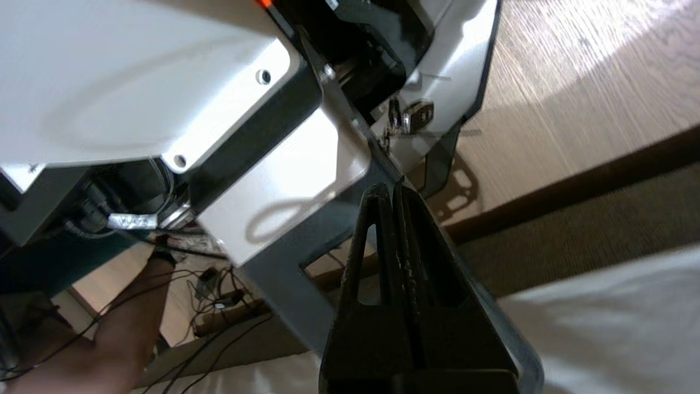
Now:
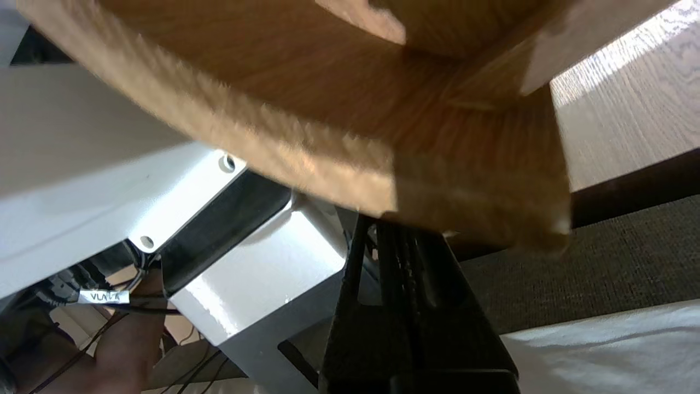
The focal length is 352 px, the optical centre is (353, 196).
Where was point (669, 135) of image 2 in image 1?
[658, 116]
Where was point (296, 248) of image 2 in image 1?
[322, 155]
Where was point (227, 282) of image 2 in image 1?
[253, 197]
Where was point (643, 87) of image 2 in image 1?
[632, 71]
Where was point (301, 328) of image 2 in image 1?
[322, 242]
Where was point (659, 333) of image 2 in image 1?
[654, 278]
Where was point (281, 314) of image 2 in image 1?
[304, 227]
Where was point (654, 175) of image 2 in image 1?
[646, 155]
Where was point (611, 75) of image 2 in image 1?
[602, 61]
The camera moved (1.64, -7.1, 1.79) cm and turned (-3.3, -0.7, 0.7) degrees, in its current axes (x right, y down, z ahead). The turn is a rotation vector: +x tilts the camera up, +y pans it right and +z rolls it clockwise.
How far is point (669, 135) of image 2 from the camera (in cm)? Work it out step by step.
Same point in image 1: (658, 116)
Lens distortion: small
With the camera's turn undone = (658, 116) rotated by (3.3, 0.7, -0.7) degrees = (669, 89)
Parallax in y = 89 − 135 = -46 px
Pixels from centre = 89 − 196 = -107 px
Depth = (focal length × move down − pixels from centre × move ahead) / parallax = (352 × (-7.1) − (-107) × 1.79) / (-46) = (-2499.2 − (-191.53)) / (-46) = -2307.67 / (-46) = 50.2 cm
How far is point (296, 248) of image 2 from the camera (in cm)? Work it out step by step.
Same point in image 1: (322, 155)
Lens distortion: small
With the camera's turn undone = (322, 155) rotated by (3.3, 0.7, -0.7) degrees = (325, 135)
Parallax in y = 135 − 248 = -113 px
Pixels from centre = 135 − 196 = -61 px
Depth = (focal length × move down − pixels from centre × move ahead) / parallax = (352 × (-7.1) − (-61) × 1.79) / (-113) = (-2499.2 − (-109.19)) / (-113) = -2390.01 / (-113) = 21.2 cm
